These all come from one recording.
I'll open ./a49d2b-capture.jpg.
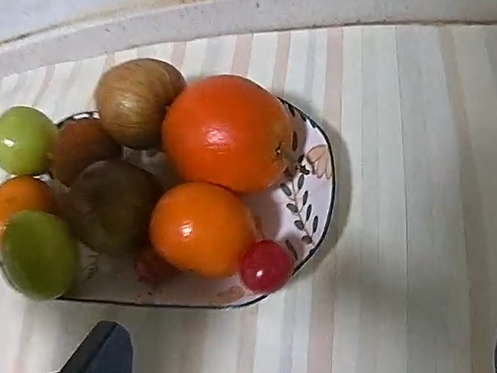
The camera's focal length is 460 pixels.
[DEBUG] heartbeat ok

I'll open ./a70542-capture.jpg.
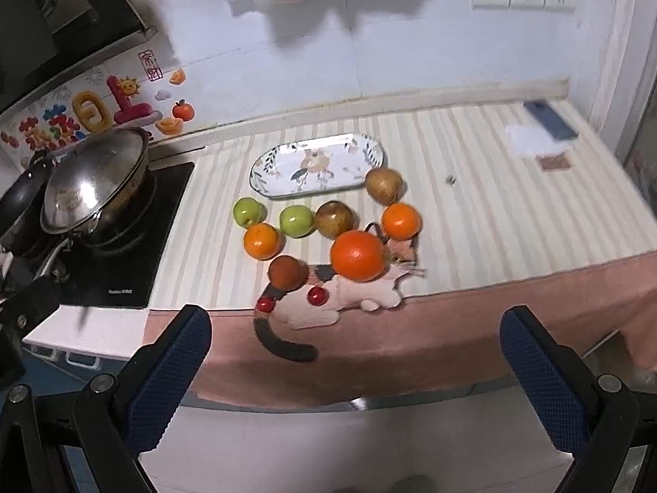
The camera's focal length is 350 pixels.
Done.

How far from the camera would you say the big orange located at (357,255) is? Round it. 50 cm
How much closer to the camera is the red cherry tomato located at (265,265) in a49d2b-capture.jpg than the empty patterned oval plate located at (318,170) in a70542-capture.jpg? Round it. 46 cm
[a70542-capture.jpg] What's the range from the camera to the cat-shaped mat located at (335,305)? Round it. 51 cm
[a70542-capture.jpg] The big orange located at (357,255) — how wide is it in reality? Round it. 8 cm
